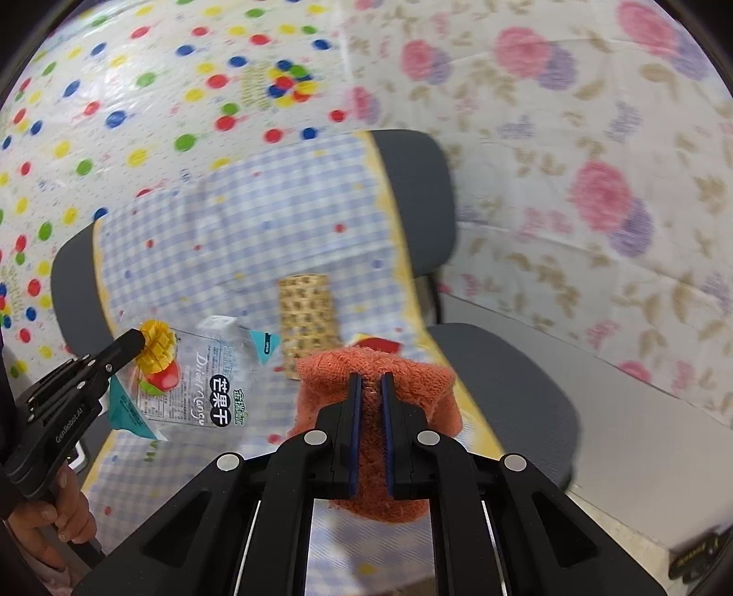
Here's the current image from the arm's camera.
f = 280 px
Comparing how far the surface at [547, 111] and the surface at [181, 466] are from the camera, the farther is the surface at [547, 111].
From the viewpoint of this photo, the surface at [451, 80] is 40.6 cm away.
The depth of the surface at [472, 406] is 30.1 cm.
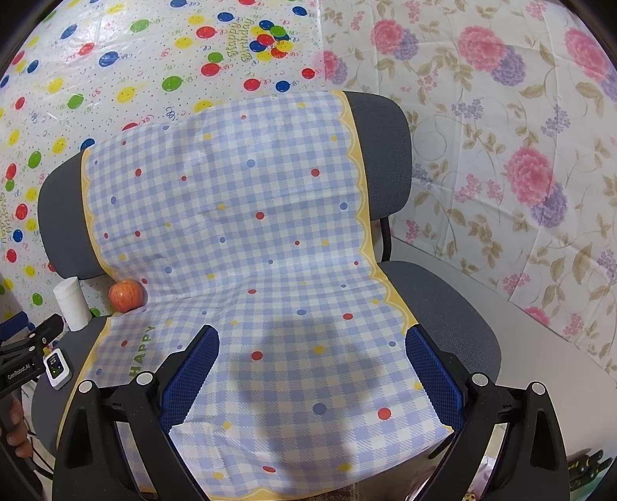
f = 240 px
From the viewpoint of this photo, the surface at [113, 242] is 37.0 cm away.
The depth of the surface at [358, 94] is 42.0 cm.
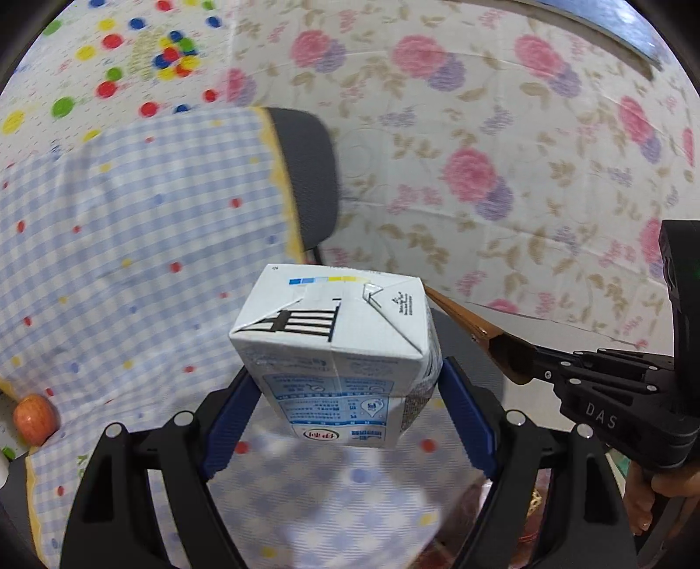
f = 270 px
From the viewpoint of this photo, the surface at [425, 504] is 17.6 cm away.
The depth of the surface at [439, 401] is 27.3 cm.
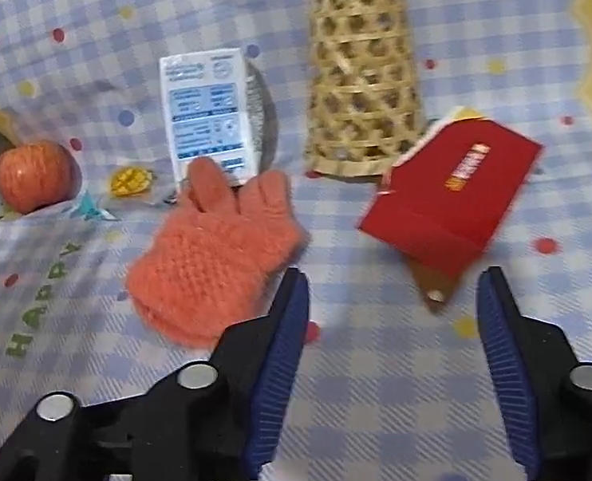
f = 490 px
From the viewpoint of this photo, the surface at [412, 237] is 28.1 cm away.
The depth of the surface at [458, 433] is 20.1 cm.
